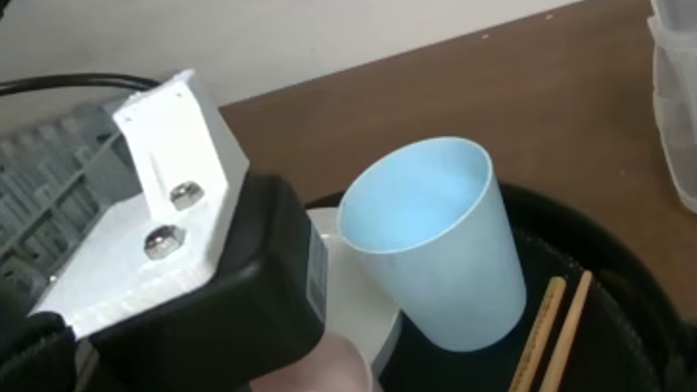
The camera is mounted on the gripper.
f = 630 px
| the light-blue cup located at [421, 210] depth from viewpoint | 32.6 cm. |
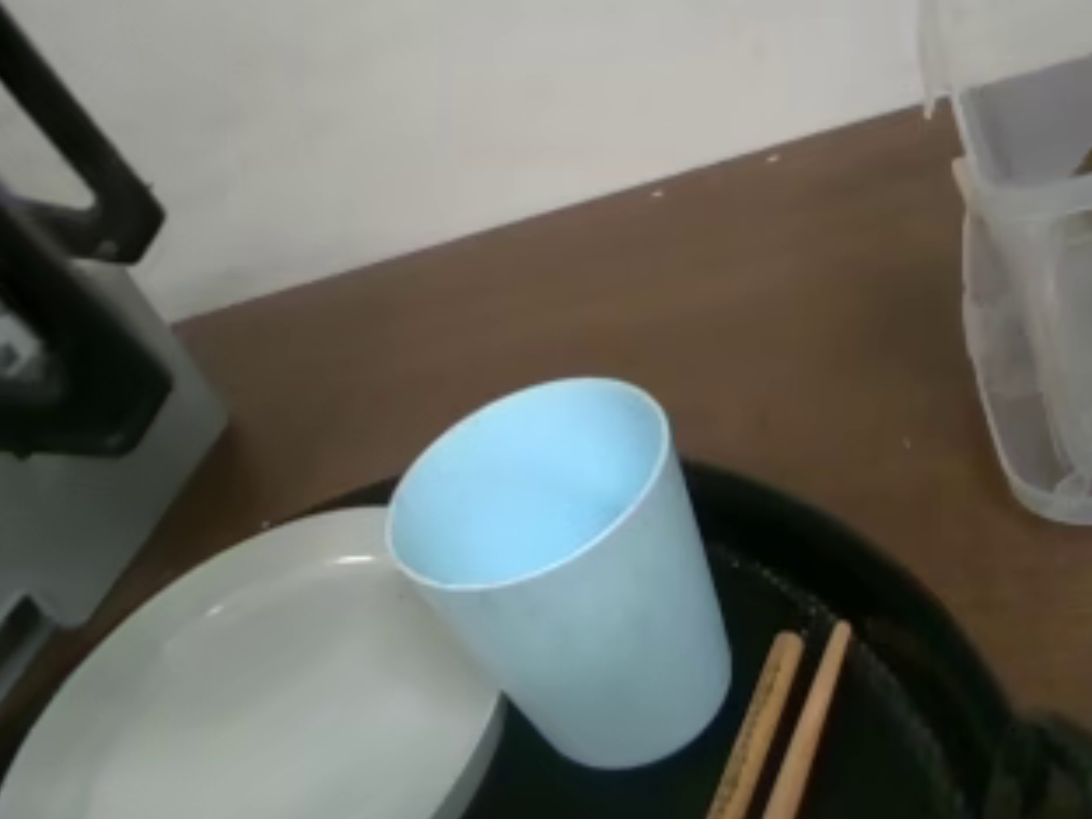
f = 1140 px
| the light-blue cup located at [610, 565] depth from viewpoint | 25.8 cm. |
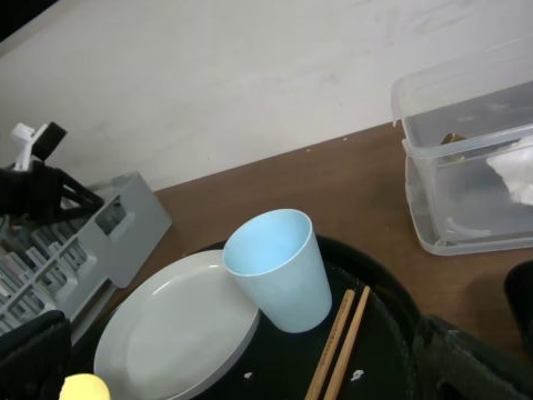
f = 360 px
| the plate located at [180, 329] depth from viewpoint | 37.3 cm. |
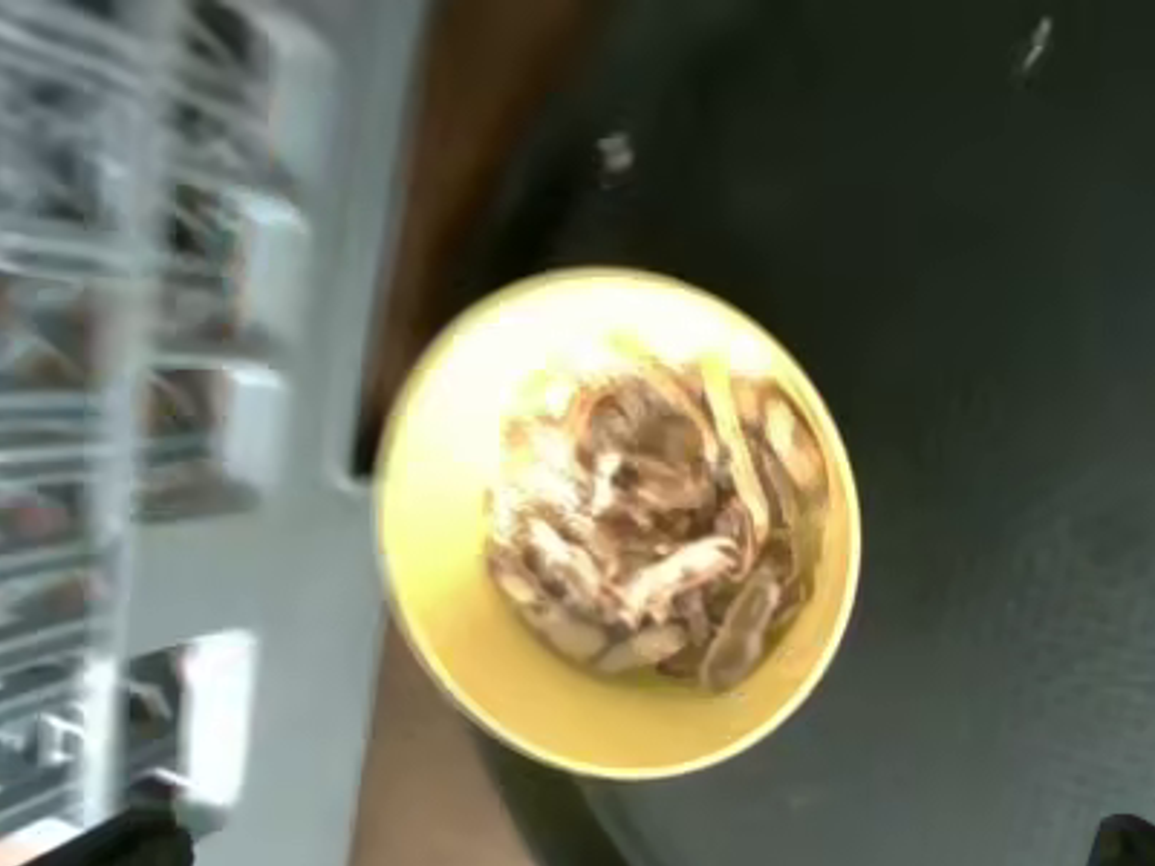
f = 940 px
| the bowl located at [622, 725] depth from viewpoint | 24.3 cm. |
